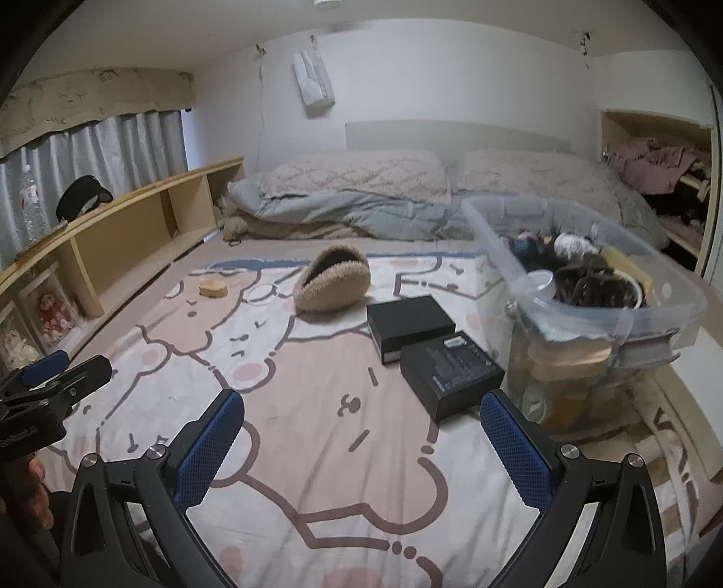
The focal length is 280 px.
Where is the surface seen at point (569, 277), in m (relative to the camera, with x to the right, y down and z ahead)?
(0.218, -0.036, 0.235)

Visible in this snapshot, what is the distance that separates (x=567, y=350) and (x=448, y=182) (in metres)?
0.811

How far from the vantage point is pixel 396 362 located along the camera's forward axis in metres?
0.404

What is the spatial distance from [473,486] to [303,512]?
0.569 feet

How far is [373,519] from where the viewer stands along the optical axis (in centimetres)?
21.1

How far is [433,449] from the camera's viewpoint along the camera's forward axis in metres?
0.275

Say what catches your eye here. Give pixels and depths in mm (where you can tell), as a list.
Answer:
- clear plastic bin (497,235)
- small wooden block (213,287): 616 mm
- clear ring (264,294)
- fuzzy beige pouch (332,285): 468 mm

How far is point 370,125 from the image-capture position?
109.0cm

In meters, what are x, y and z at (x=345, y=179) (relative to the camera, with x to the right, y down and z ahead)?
(-0.061, -0.451, 0.881)

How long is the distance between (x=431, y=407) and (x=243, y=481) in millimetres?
234

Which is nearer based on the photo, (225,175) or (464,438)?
(464,438)

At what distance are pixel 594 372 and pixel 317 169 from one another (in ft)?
3.274

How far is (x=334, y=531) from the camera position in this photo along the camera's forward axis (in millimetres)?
201

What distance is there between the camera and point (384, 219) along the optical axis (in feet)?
2.799

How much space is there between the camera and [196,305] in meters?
0.583

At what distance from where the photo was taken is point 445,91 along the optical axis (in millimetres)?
953

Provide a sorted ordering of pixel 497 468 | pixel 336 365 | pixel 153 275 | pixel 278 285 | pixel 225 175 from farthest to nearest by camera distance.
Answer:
pixel 225 175 → pixel 153 275 → pixel 278 285 → pixel 336 365 → pixel 497 468

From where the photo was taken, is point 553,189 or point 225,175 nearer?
point 553,189
